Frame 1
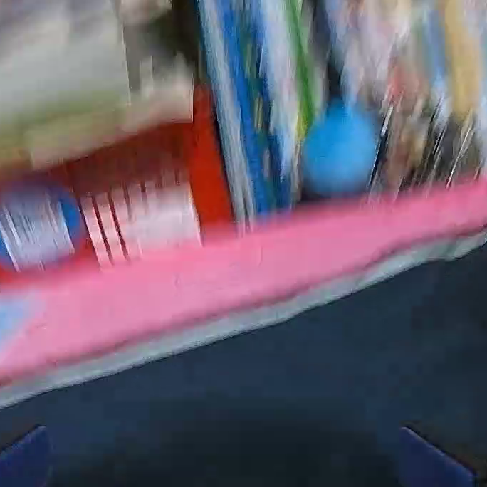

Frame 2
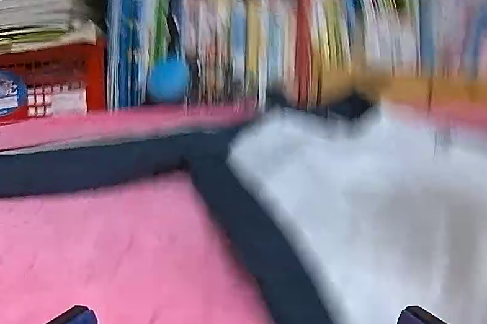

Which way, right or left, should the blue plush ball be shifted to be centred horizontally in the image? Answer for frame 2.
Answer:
right
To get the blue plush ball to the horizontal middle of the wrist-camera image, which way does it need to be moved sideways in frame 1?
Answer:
left
